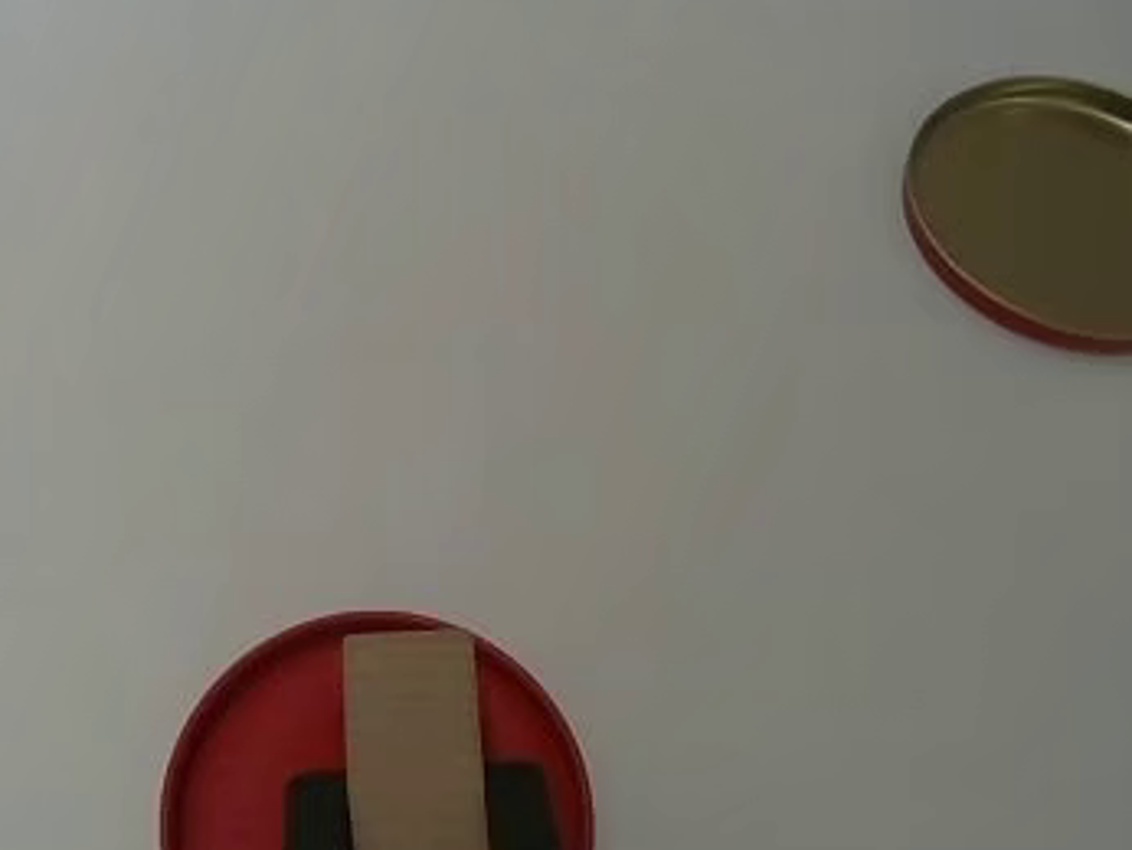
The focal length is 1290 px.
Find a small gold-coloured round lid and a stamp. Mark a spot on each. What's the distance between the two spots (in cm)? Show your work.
Small gold-coloured round lid: at (1074, 217), depth ≈ 25.2 cm
Stamp: at (420, 805), depth ≈ 16.1 cm
Gap across the image ≈ 16.1 cm
Depth gap = 25.2 - 16.1 = 9.1 cm
Distance = sqrt(gap across the image^2 + depth gap^2) = sqrt(16.1^2 + 9.1^2) = 18.5 cm
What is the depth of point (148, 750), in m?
0.20
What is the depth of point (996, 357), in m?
0.24
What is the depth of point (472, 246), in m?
0.25
